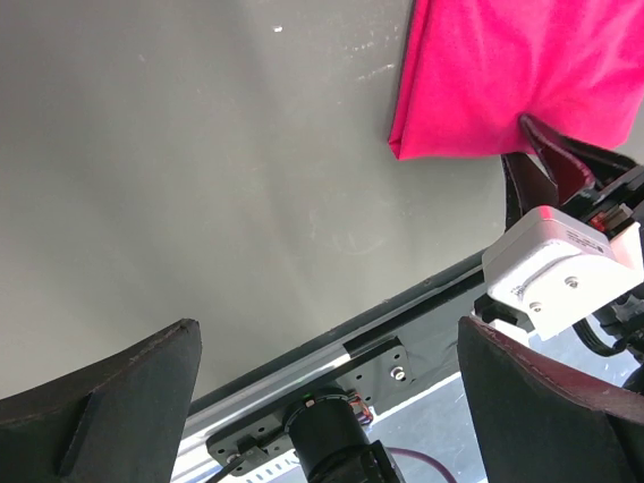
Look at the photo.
**Question:** Tell me which way, left or right, the TCP should go for the red cloth at column 574, row 62. Tell me briefly.
**Answer:** right

**Question:** How far back from the lens is the red cloth at column 574, row 62, in cm? Answer in a sentence.
**Answer:** It's 28.2cm away.

